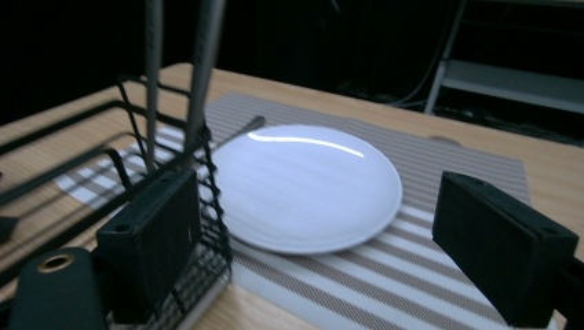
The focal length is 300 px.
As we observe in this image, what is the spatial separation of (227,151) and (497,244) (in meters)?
0.304

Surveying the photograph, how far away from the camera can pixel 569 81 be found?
4.491 ft

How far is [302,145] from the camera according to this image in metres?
0.375

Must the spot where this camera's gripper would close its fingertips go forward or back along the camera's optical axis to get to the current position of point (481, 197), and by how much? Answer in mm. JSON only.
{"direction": "back", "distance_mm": 39}

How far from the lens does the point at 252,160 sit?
0.347 meters

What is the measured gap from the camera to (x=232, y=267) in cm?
23.9

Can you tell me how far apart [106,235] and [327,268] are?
0.669 ft

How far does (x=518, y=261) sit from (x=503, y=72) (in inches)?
71.11

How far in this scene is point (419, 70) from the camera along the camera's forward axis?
6.069ft

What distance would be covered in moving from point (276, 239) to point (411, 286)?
0.110 m

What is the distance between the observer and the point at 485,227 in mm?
72

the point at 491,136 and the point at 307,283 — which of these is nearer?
the point at 307,283

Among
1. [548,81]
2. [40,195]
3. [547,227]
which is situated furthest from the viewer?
[548,81]

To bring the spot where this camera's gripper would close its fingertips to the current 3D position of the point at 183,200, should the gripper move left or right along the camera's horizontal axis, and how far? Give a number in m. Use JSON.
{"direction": "left", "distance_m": 0.038}

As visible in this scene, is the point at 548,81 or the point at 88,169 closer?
the point at 88,169

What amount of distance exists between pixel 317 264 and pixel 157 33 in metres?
0.194

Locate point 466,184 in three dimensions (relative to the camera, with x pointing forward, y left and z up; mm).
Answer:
(79, -47, -5)

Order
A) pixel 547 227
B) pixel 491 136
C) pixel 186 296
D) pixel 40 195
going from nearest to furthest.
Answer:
pixel 547 227, pixel 186 296, pixel 40 195, pixel 491 136

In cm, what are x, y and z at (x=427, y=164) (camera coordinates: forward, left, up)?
(35.6, -16.4, 0.2)

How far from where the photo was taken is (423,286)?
227 mm

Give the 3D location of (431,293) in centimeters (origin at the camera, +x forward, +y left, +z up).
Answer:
(22.2, -10.5, -9.6)

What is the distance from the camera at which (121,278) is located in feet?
0.200

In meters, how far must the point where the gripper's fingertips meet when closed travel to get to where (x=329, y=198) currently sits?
0.191

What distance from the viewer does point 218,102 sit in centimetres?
49.2

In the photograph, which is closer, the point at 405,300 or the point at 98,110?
the point at 98,110

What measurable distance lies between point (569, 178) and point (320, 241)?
31.3 cm

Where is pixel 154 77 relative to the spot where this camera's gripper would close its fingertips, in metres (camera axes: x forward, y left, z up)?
(0.046, 0.081, 0.055)
